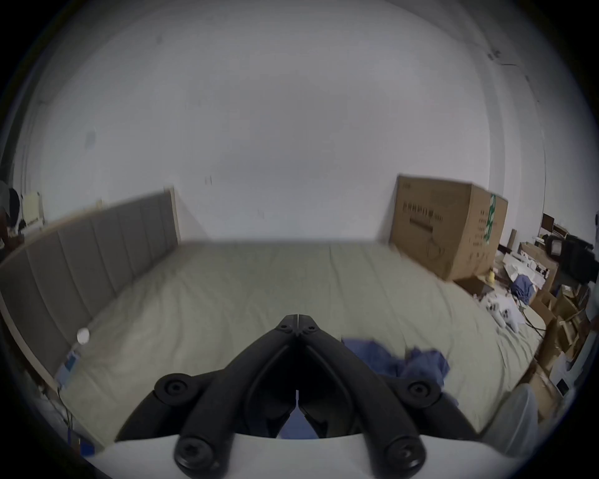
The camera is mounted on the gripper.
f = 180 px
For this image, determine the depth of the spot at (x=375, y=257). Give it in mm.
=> Depth: 931 mm.
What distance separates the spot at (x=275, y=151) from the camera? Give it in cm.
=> That's 95.7 cm.
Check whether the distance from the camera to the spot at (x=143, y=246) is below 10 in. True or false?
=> False.
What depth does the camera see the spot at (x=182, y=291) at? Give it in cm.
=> About 55.7 cm from the camera.
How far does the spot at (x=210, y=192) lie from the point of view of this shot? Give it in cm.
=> 99.7 cm from the camera.
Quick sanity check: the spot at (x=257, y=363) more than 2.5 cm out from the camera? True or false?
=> True.
